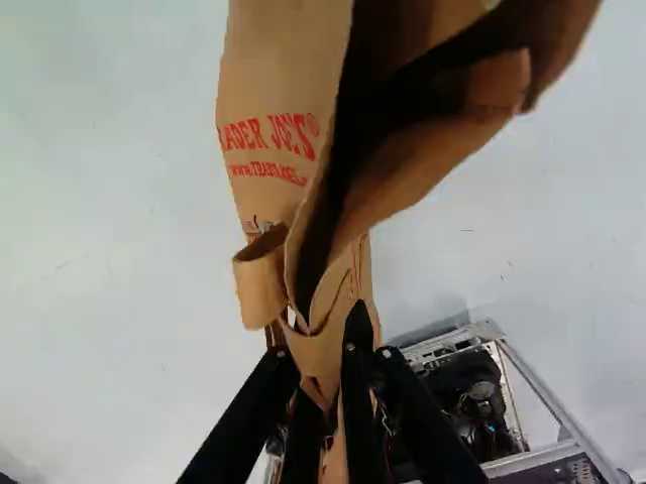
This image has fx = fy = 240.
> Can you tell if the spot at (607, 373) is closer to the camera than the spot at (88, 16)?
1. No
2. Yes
1. No
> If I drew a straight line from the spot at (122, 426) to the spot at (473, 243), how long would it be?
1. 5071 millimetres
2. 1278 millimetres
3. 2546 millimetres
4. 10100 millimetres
2. 1278 millimetres
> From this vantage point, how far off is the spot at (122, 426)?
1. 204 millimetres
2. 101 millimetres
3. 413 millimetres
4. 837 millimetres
4. 837 millimetres
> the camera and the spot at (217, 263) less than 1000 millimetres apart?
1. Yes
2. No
1. Yes
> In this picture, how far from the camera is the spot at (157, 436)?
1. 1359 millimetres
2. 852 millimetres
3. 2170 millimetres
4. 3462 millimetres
2. 852 millimetres
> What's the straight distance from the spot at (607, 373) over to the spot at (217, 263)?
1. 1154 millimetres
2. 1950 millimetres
1. 1154 millimetres
